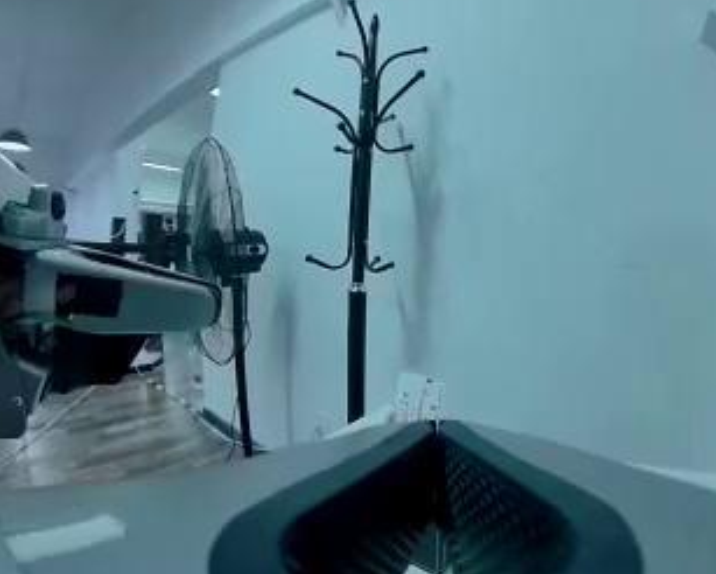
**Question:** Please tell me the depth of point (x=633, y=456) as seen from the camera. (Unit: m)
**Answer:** 0.654

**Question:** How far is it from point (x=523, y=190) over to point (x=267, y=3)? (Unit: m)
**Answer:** 1.620

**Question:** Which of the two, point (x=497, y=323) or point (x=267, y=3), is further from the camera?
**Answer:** point (x=267, y=3)

